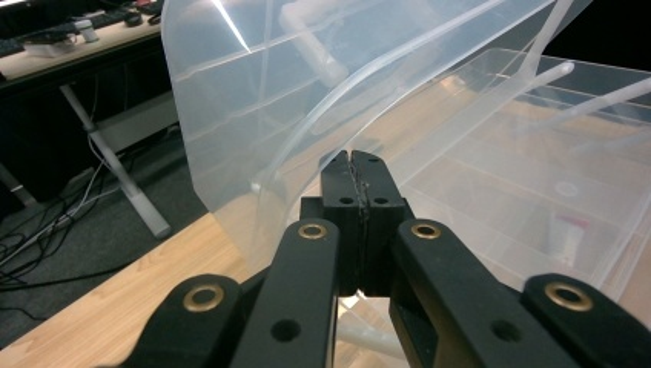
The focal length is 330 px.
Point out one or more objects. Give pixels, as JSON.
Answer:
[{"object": "swung-up lid", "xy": [307, 115]}]

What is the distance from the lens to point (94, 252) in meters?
1.363

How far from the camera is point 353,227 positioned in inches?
3.42

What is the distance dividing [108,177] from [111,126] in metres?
0.438

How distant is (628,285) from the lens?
1.003ft

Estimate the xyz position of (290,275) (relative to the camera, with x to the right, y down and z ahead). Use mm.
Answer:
(-7, 17, 63)

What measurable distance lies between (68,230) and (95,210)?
13.7cm

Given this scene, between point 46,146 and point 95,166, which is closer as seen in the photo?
point 46,146

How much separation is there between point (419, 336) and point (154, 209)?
5.284 ft

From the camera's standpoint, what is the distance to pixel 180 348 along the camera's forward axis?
4.9 cm

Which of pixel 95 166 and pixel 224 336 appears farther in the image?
pixel 95 166

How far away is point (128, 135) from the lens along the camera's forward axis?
1.485 meters

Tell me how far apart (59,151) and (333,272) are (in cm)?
208.9

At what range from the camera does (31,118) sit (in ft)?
5.013

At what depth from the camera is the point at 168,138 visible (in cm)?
200.8

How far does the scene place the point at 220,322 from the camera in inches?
2.13

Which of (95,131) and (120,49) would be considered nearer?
(120,49)

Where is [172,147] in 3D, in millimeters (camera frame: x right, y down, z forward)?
(-885, -211, 1920)
